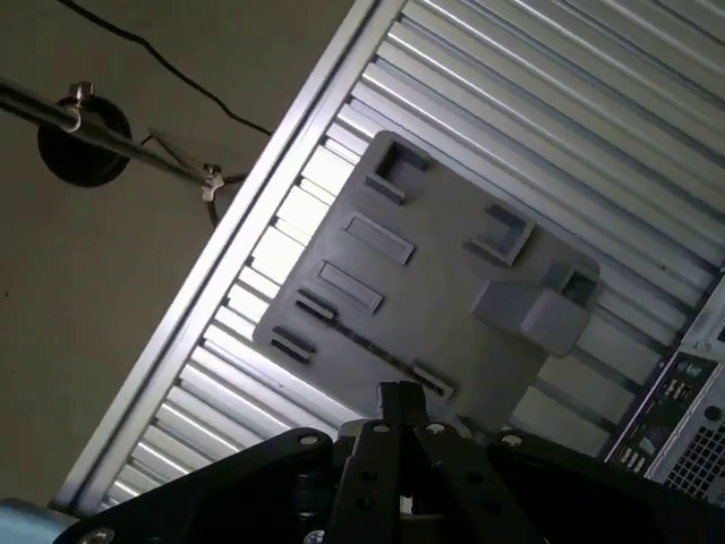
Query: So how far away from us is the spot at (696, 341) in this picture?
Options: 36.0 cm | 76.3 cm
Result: 36.0 cm
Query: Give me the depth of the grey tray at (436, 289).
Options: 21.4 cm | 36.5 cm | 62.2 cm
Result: 36.5 cm
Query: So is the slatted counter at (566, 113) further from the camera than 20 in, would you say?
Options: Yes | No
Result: No
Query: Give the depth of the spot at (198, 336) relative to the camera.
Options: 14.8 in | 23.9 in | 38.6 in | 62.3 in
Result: 14.8 in
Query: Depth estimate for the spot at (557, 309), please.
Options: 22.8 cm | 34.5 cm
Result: 22.8 cm
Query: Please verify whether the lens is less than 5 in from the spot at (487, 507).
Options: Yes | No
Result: Yes
